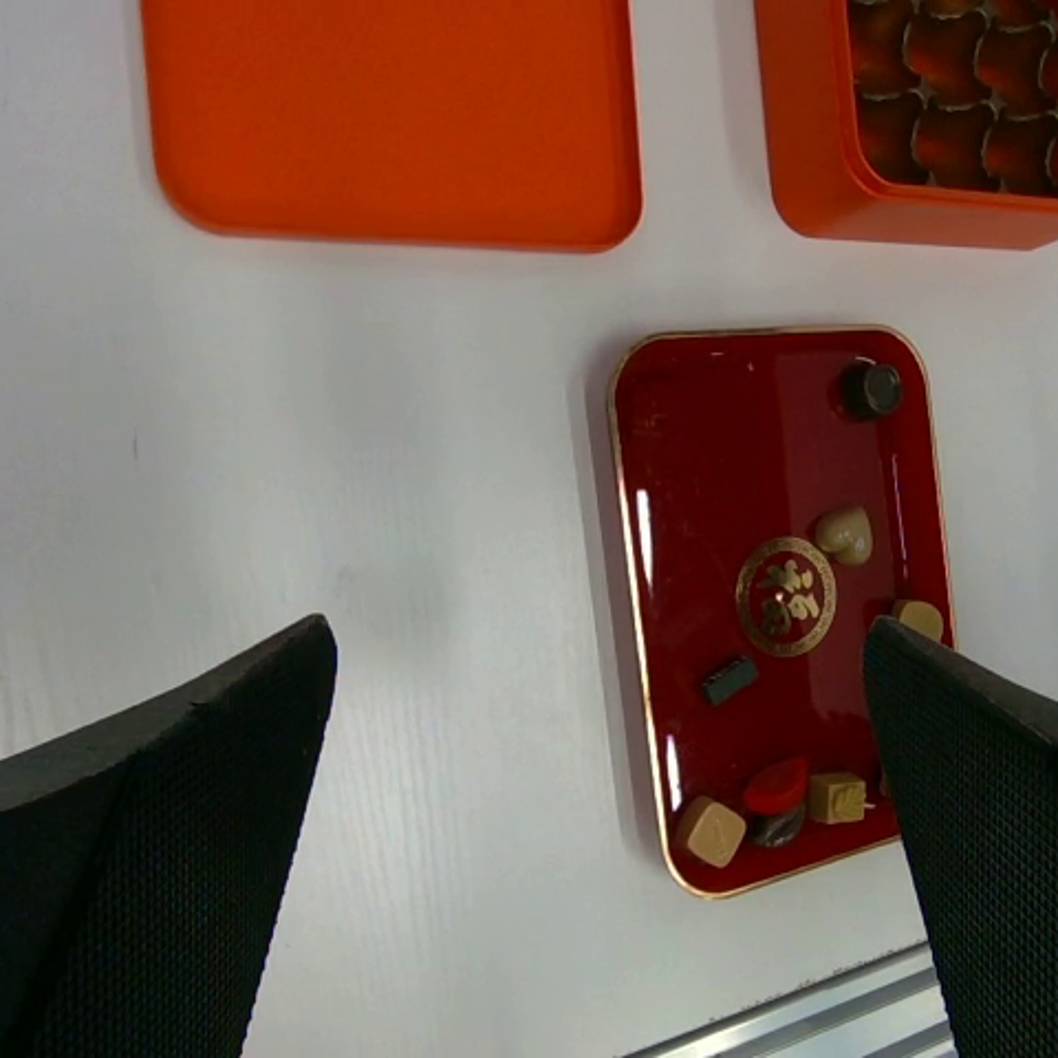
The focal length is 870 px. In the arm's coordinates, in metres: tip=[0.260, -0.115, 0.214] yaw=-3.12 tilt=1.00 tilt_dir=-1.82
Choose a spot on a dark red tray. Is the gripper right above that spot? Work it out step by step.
Dark red tray: pixel (739, 446)
Going straight down, the gripper lands at: (402, 613)
Offset right in the image ≈ 0.148 m
Offset up in the image ≈ 0.074 m
Image right, in the arm's axes = (cos(yaw), sin(yaw)) = (cos(-3.12), sin(-3.12)) = (-1.000, -0.022)
Image up, in the arm's axes = (-sin(yaw), cos(yaw)) = (0.022, -1.000)
Move = offset right × image right + offset up × image up = 0.148 × (-1.000, -0.022) + 0.074 × (0.022, -1.000) = (-0.146, -0.077) m
Goal = tip + move = (0.260, -0.115) + (-0.146, -0.077) = (0.114, -0.192) m
Length of the move = √((-0.146)² + (-0.077)²) = 0.165 m
Lined up (within 0.02 m)? 0.165 ≥ 0.02, so no
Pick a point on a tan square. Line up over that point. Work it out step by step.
Tan square: pixel (838, 792)
Going straight down, the gripper lands at: (402, 613)
Offset right in the image ≈ 0.194 m
Offset up in the image ≈ -0.082 m
Image right, in the arm's axes = (cos(yaw), sin(yaw)) = (cos(-3.12), sin(-3.12)) = (-1.000, -0.022)
Image up, in the arm's axes = (-sin(yaw), cos(yaw)) = (0.022, -1.000)
Move = offset right × image right + offset up × image up = 0.194 × (-1.000, -0.022) + (-0.082) × (0.022, -1.000) = (-0.196, 0.078) m
Goal = tip + move = (0.260, -0.115) + (-0.196, 0.078) = (0.064, -0.037) m
Length of the move = √((-0.196)² + 0.078²) = 0.211 m
Already lined up (within 0.02 m)? 0.211 ≥ 0.02, so no
